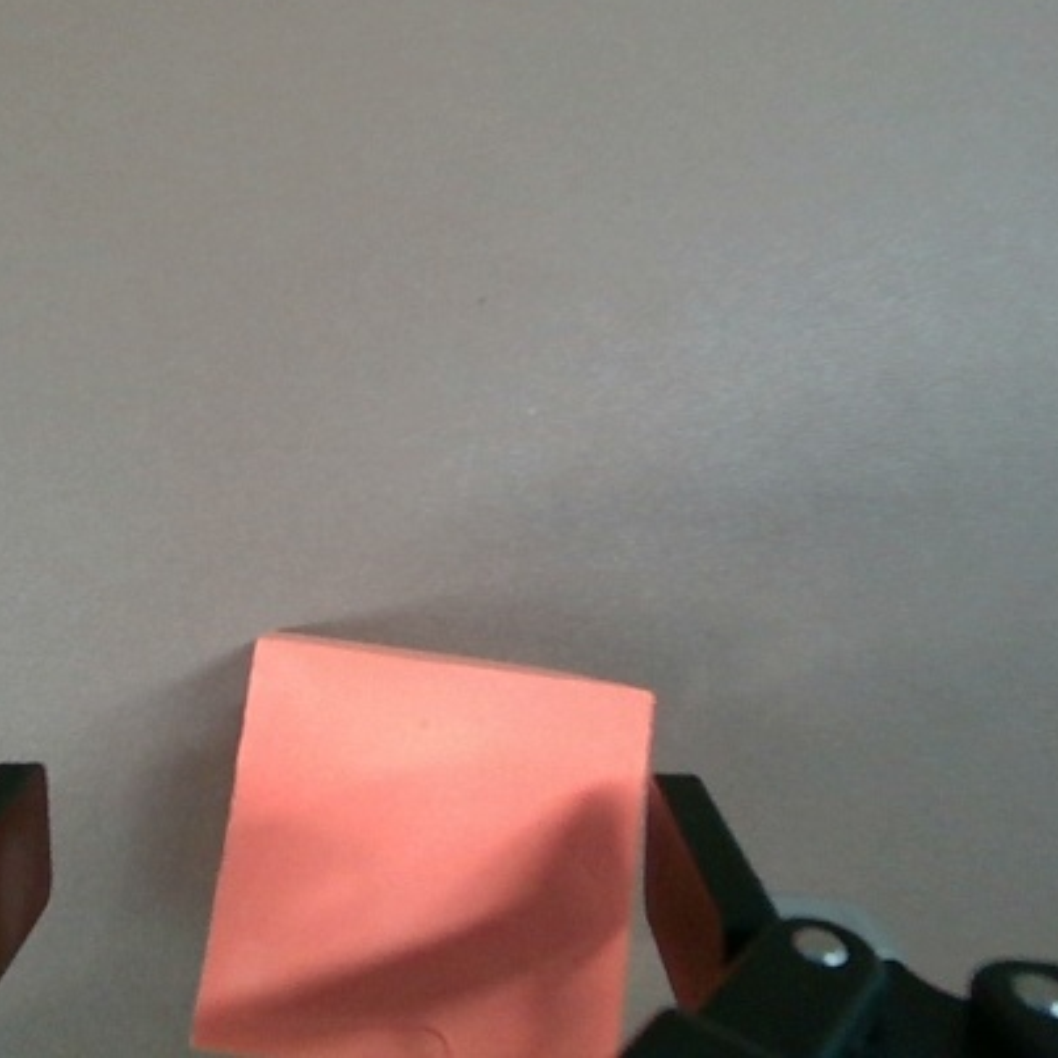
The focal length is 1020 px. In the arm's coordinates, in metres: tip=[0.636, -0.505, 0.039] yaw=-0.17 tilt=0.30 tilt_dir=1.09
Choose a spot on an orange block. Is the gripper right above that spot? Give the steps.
Orange block: pixel (437, 815)
Where the gripper would land: (348, 823)
Gap right in the picture ≈ 0.013 m
Gap up in the picture ≈ 0.003 m
Picture right, in the arm's axes = (cos(yaw), sin(yaw)) = (cos(-0.17), sin(-0.17)) = (0.986, -0.169)
Picture up, in the arm's axes = (-sin(yaw), cos(yaw)) = (0.169, 0.986)
Move = gap right · picture right + gap up · picture up = 0.013 · (0.986, -0.169) + 0.003 · (0.169, 0.986) = (0.013, 0.001) m
Target = tip + move = (0.636, -0.505) + (0.013, 0.001) = (0.649, -0.504) m
Length of the move = √(0.013² + 0.001²) = 0.013 m
Lined up (within 0.02 m)? 0.013 < 0.02, so yes
